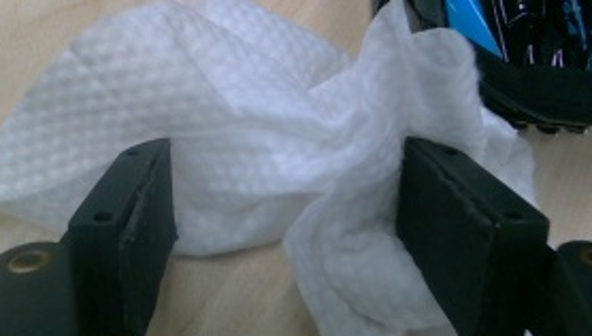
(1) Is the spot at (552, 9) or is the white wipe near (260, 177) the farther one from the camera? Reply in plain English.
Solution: The spot at (552, 9) sits farther back.
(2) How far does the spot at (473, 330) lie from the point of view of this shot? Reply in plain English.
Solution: Looks like 69 millimeters.
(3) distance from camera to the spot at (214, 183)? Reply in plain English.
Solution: The spot at (214, 183) sits about 91 millimeters away.
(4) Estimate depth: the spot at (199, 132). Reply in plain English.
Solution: I'd estimate 88 millimeters.
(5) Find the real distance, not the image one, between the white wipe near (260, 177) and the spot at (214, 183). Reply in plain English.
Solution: I get 10 millimeters.
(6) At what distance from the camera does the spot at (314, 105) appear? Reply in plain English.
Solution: I'd estimate 94 millimeters.
